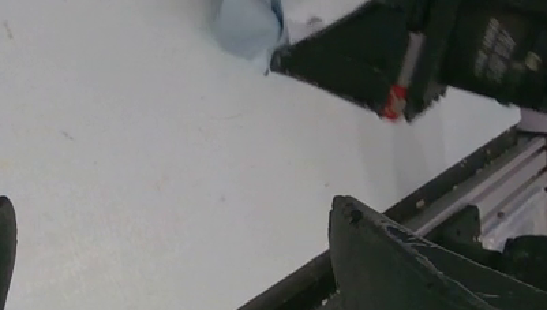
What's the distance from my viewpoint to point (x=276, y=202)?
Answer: 47.6 centimetres
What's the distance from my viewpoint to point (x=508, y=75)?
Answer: 31.4 centimetres
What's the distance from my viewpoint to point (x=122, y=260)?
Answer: 37.2 centimetres
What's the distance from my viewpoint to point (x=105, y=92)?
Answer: 35.2 centimetres
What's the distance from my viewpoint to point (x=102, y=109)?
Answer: 35.2 centimetres
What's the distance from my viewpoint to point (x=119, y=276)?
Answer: 37.1 centimetres
